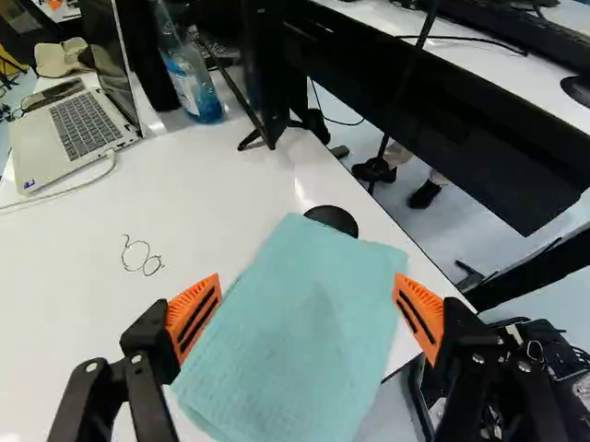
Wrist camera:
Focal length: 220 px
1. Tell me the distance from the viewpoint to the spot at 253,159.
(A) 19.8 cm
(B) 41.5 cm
B
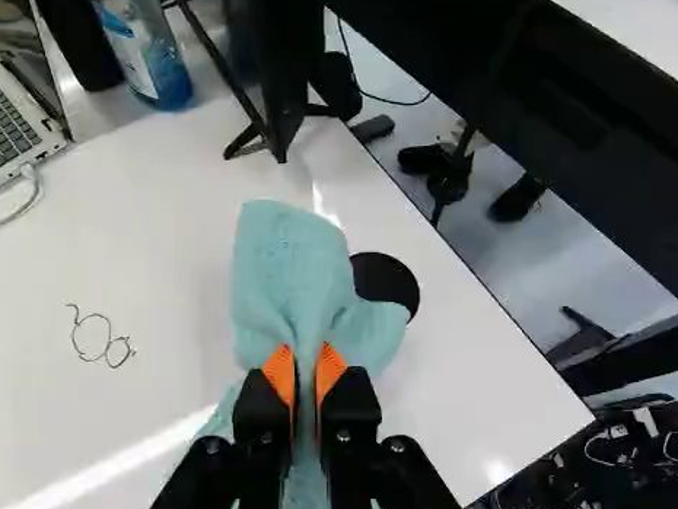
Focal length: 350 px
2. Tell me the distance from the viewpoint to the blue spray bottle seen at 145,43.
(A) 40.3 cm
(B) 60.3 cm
A
